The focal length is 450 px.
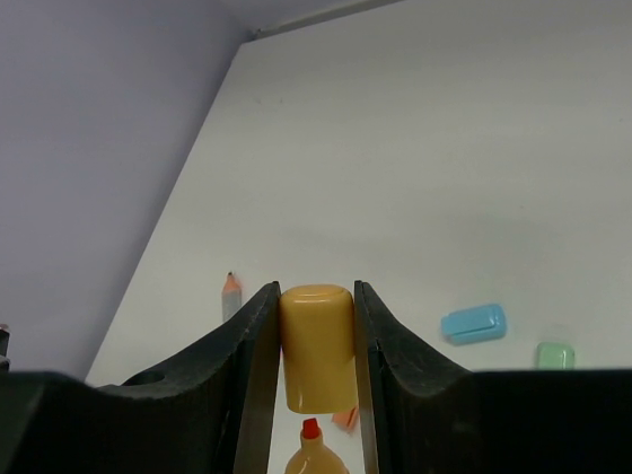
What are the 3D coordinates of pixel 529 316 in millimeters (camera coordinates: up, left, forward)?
(-57, -154, 313)

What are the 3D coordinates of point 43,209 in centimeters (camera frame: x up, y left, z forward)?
(3.8, 37.2, 61.9)

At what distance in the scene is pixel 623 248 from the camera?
292mm

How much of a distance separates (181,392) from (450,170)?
38.4 centimetres

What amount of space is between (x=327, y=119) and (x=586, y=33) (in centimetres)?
28.3

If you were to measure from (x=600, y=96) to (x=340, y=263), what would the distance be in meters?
0.266

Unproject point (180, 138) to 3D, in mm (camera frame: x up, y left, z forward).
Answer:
(163, 224, 745)

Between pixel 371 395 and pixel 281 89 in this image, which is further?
pixel 281 89

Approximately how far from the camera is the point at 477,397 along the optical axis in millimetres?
32

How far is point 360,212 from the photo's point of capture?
1.491 ft

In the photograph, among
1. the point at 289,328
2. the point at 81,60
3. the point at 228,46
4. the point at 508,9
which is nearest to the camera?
the point at 289,328

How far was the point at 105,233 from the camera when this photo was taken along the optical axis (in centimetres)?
68.1

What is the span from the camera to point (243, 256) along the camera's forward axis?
0.543 metres

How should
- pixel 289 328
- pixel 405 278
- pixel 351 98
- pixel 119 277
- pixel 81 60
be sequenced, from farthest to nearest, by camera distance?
pixel 119 277
pixel 81 60
pixel 351 98
pixel 405 278
pixel 289 328

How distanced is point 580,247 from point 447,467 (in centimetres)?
32.4

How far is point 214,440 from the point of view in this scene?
66mm

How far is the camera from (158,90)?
70.8 cm

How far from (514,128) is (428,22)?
0.666ft

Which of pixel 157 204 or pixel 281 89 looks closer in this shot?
pixel 281 89

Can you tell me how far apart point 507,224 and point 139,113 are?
57.3 centimetres

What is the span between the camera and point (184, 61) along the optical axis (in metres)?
0.731

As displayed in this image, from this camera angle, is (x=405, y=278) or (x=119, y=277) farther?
(x=119, y=277)

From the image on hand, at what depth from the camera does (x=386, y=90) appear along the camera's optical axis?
0.505 metres
